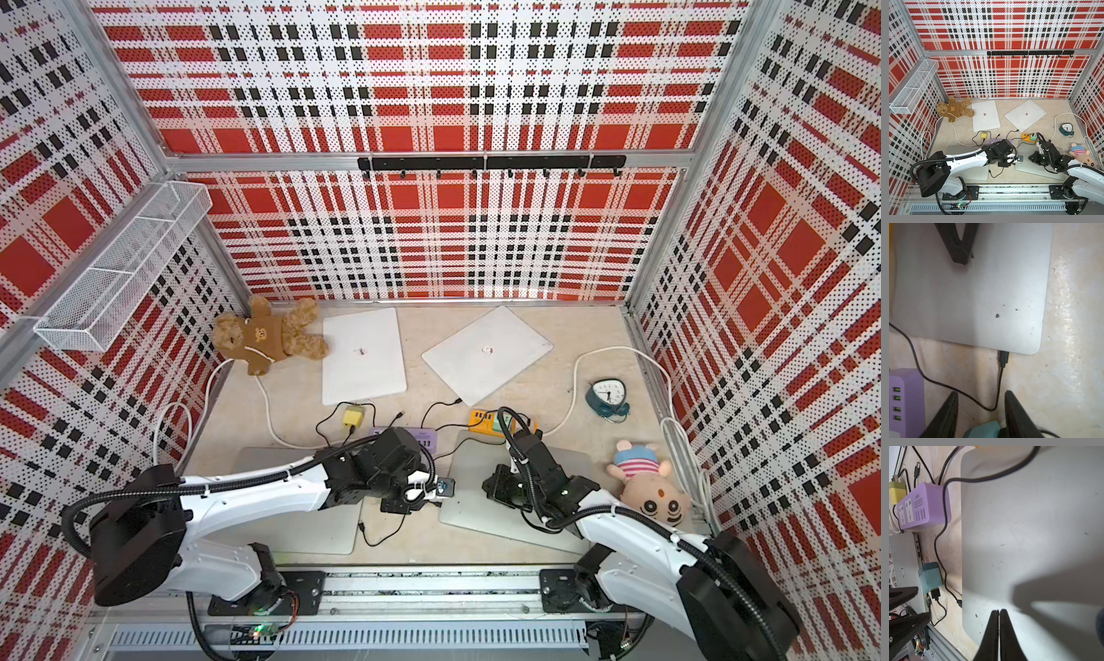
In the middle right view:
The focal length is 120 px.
Input: What depth would a depth sensor at the camera report for the purple power strip seen at (899, 400)? Round it.
Output: about 13 centimeters
Input: what is distance of the grey laptop seen at (970, 297) to the camera
Round it.
Output: about 13 centimeters
Input: Can you tell how far the point at (1091, 314) is from the camera? Round it.
Output: about 13 centimeters
Input: 6 centimeters: is the point at (973, 277) farther than that from the camera?
Output: yes
Input: What distance separates the point at (1084, 310) from the camera? Round it.
Output: about 13 centimeters
Input: Please estimate how far the purple power strip seen at (899, 400) lies from the point at (1084, 310). Round it.
Output: about 22 centimeters
Input: Compute the depth of the point at (897, 264) in camera coordinates. Round it.
Output: about 15 centimeters
Input: What's the distance to the point at (1025, 289) from the camera position? Round it.
Output: about 13 centimeters
